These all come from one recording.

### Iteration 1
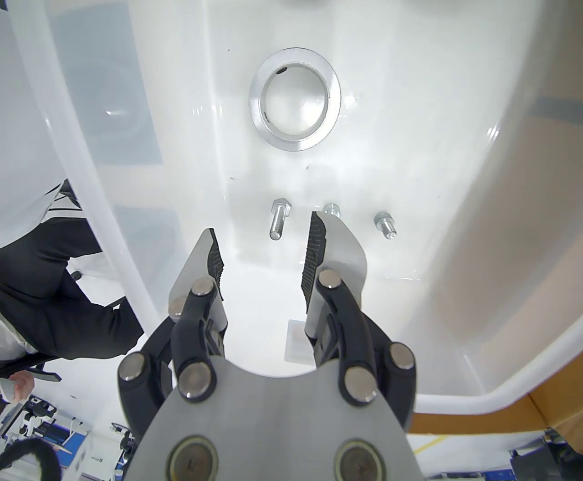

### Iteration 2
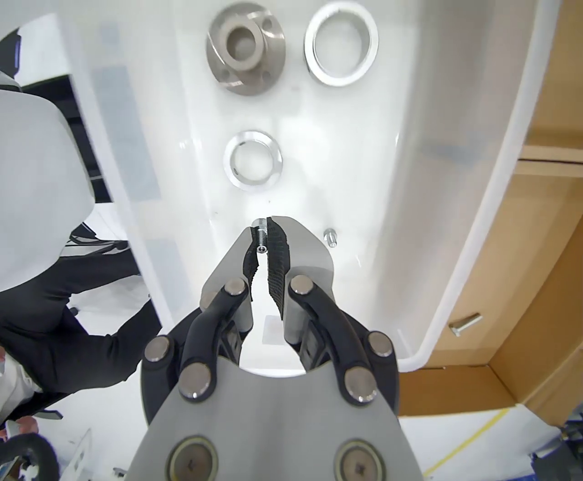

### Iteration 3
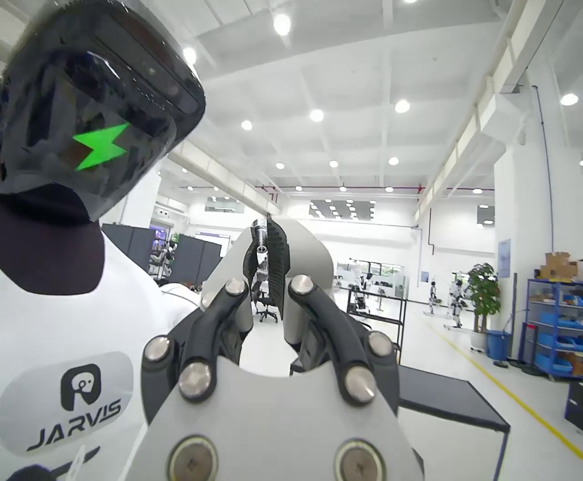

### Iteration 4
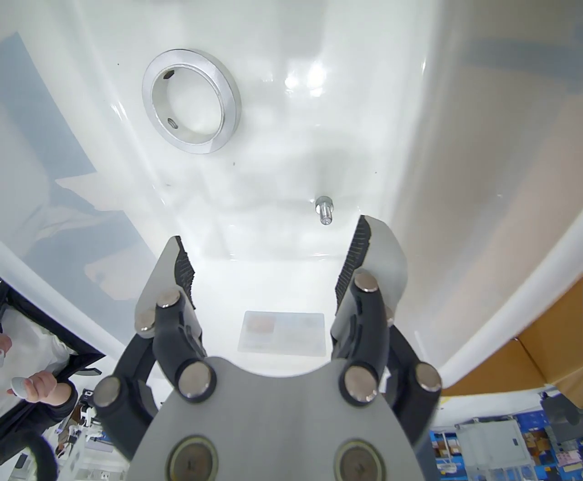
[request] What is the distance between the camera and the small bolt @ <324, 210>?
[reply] around 0.149 metres
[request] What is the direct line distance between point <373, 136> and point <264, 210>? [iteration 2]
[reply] around 0.116 metres
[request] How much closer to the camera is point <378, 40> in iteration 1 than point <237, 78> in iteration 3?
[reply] 3.912 metres
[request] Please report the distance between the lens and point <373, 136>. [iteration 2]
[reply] around 0.174 metres
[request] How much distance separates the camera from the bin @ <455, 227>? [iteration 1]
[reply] around 0.154 metres
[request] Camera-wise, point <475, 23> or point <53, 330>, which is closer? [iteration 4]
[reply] point <475, 23>
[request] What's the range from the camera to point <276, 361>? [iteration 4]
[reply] around 0.142 metres
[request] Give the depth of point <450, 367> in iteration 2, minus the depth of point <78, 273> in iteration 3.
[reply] 0.099 metres
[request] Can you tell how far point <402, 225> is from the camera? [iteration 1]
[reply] around 0.162 metres
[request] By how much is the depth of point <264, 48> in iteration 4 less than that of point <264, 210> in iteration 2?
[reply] 0.111 metres
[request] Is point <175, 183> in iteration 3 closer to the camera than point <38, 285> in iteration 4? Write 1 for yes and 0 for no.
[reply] 0
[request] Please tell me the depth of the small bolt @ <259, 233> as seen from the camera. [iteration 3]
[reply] around 0.123 metres
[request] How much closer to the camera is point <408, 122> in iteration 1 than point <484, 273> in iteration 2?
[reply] 0.108 metres
